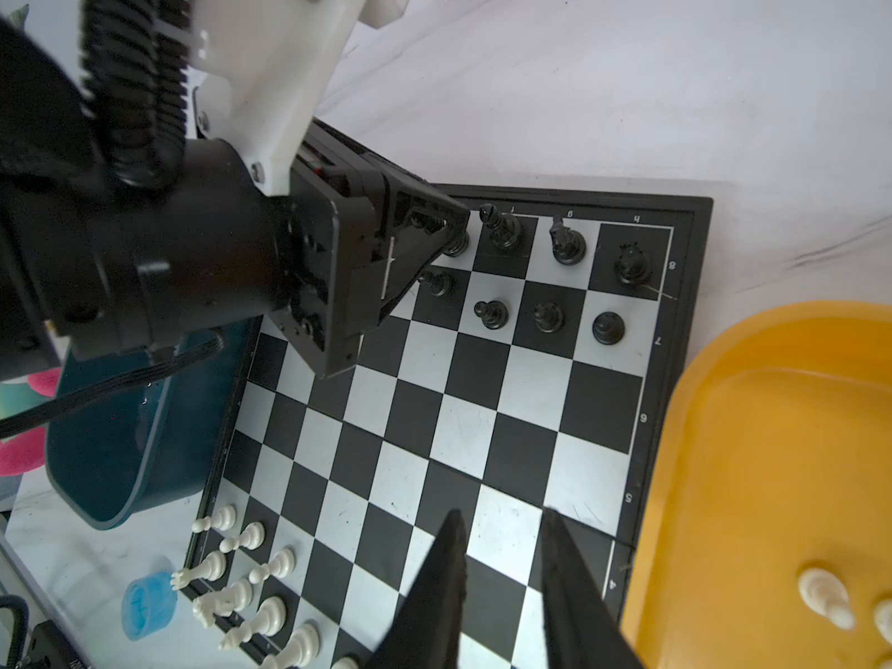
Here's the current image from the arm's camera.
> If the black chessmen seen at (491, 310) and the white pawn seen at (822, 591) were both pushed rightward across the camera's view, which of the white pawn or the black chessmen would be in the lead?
the white pawn
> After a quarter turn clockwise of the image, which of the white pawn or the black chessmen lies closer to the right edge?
the black chessmen
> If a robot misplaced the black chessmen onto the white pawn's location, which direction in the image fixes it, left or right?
left
